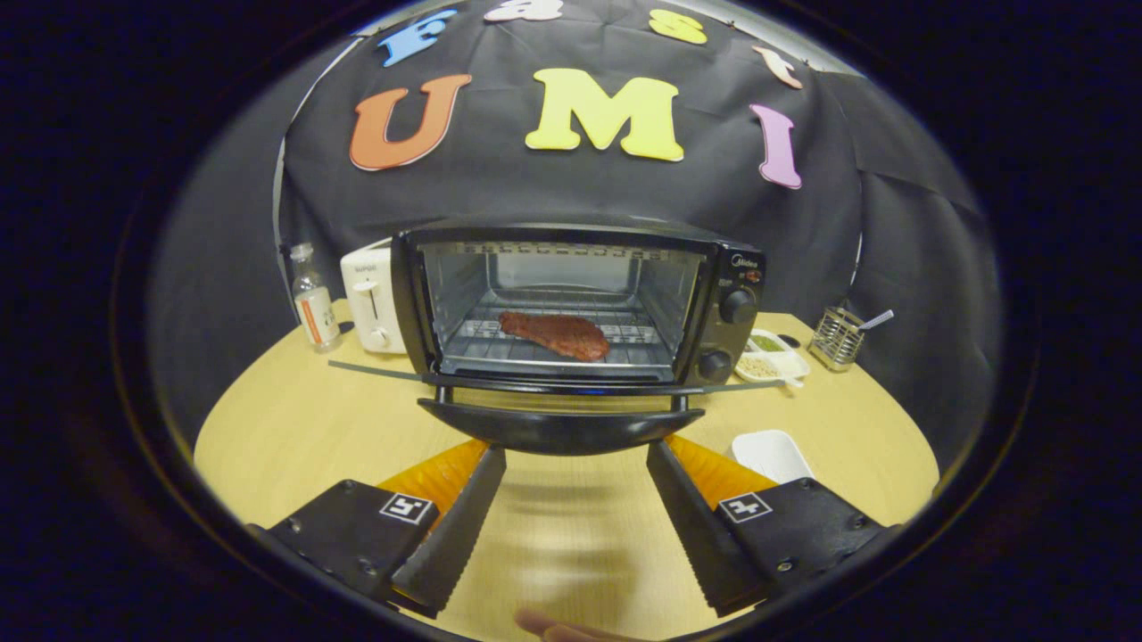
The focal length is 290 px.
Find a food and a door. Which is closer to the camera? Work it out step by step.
Food: pixel (555, 333), depth ≈ 30.0 cm
Door: pixel (560, 426), depth ≈ 10.7 cm
Depths: 10.7 < 30.0
Closer to the camera: door
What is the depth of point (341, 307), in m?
0.468
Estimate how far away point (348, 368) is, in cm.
29.5
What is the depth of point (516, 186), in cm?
50.4
